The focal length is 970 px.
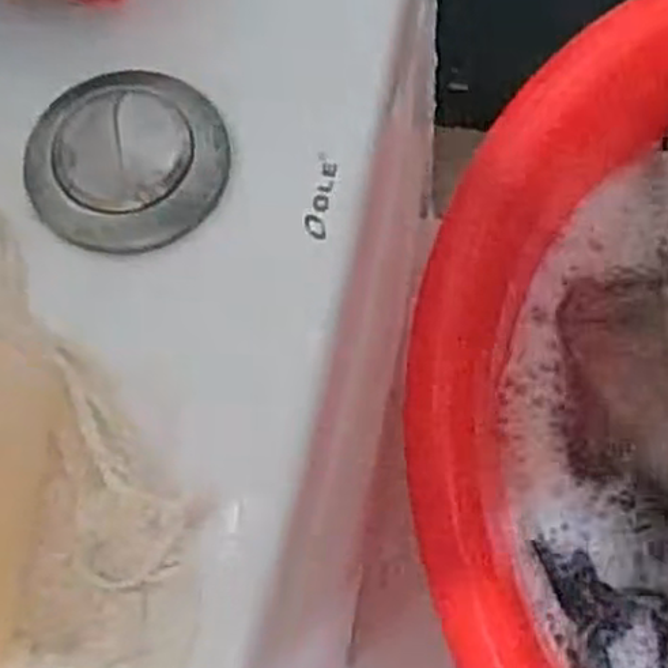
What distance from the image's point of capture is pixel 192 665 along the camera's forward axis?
0.855 feet

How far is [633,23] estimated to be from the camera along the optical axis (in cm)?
46.4

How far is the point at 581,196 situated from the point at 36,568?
0.35 meters

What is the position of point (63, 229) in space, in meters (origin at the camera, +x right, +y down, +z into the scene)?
(-0.076, -0.030, 0.290)

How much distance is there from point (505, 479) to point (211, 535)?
228mm

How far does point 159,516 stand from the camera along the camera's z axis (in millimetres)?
266

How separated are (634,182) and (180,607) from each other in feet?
1.20

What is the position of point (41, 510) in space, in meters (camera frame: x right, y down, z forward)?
(-0.076, 0.047, 0.271)

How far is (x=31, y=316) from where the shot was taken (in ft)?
0.94

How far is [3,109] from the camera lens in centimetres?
31.4

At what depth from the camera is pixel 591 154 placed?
0.50 meters

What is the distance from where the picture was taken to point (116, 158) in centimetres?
28.9

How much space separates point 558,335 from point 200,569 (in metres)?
0.28

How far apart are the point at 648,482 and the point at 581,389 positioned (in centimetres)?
5.7

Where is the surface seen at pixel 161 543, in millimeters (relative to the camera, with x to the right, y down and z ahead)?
(-44, 55, 264)

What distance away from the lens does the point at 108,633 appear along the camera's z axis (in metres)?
0.26

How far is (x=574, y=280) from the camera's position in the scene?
0.50 meters
